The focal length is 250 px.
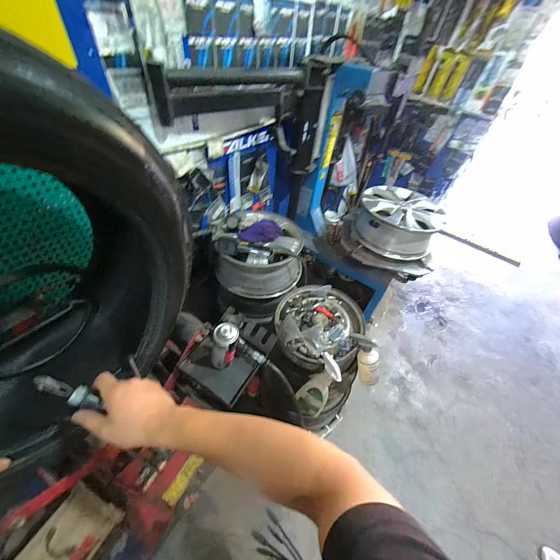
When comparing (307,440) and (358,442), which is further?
(358,442)

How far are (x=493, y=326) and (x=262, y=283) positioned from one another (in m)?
1.960

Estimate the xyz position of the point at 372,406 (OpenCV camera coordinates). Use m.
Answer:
(0.566, 0.777, 1.549)

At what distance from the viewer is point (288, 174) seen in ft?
4.955

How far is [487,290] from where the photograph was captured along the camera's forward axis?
2.260m

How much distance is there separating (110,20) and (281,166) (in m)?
0.936

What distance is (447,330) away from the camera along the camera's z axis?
1877 mm

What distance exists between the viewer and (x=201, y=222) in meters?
1.164

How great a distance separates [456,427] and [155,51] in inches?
84.55

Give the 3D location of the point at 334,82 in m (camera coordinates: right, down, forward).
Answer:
(0.236, -0.858, 1.094)

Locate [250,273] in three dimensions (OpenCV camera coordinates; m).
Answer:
(-0.136, -0.028, 1.143)

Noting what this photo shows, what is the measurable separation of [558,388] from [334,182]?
2.023 m

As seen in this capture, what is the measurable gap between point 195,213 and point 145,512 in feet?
4.004

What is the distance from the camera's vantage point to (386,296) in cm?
177.6

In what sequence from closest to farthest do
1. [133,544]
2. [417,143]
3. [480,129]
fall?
[133,544], [480,129], [417,143]

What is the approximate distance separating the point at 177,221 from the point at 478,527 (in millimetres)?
1794

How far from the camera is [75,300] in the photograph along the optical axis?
65.3 cm

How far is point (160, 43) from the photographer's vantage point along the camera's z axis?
2.297ft

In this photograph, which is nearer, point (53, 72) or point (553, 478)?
point (53, 72)

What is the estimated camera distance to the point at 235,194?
125.3cm

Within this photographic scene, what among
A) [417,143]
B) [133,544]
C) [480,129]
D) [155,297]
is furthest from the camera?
[417,143]

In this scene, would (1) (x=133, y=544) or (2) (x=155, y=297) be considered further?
(1) (x=133, y=544)

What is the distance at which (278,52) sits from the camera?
102.6 centimetres
